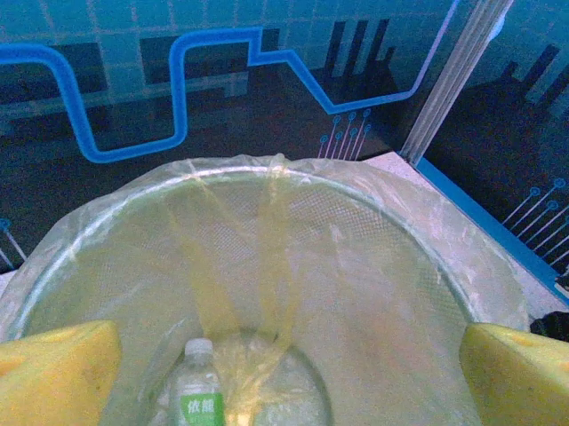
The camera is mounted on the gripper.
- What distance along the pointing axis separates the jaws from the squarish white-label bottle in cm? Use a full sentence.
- The forward offset of the squarish white-label bottle from the gripper's fingertips along the approach axis is 15.6 centimeters.
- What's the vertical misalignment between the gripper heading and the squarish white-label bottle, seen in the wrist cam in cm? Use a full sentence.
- To bring the jaws onto the squarish white-label bottle vertically in the wrist view, the gripper should travel 25.7 centimeters down.
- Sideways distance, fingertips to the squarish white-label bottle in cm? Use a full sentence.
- Relative to the jaws, the side-to-side position of the squarish white-label bottle is 9.3 centimeters to the left.
